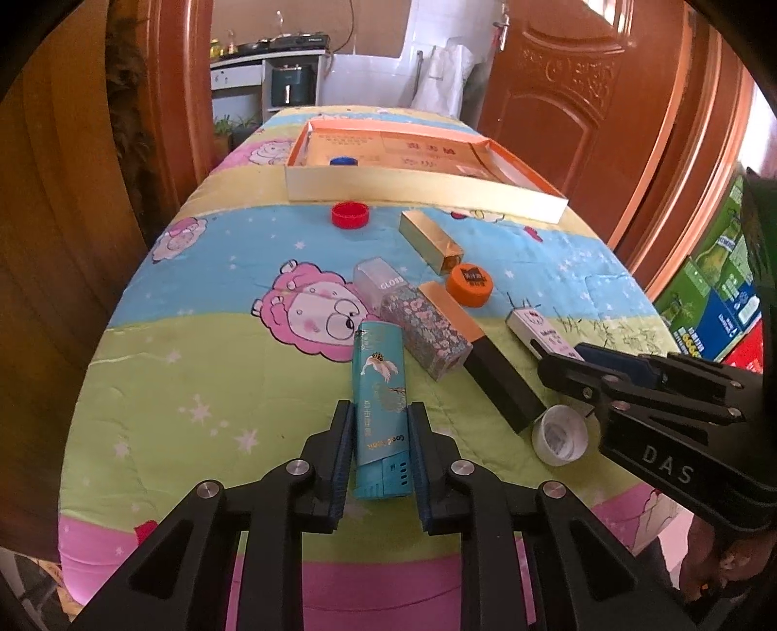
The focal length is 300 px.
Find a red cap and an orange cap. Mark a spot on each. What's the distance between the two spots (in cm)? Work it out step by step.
Red cap: pixel (351, 215), depth ≈ 22.9 cm
Orange cap: pixel (471, 284), depth ≈ 18.0 cm
Gap in the image plane ≈ 10.4 cm
Depth gap = 22.9 - 18.0 = 4.9 cm
Straight-line distance = √(gap in the image plane² + depth gap²) = √(10.4² + 4.9²) = 11.5 cm
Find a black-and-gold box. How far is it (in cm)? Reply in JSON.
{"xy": [485, 358], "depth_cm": 14.4}
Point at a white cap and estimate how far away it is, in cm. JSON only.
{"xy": [557, 435], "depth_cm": 13.1}
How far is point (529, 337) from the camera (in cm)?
15.7
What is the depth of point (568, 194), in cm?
64.7
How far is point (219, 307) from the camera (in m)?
0.159
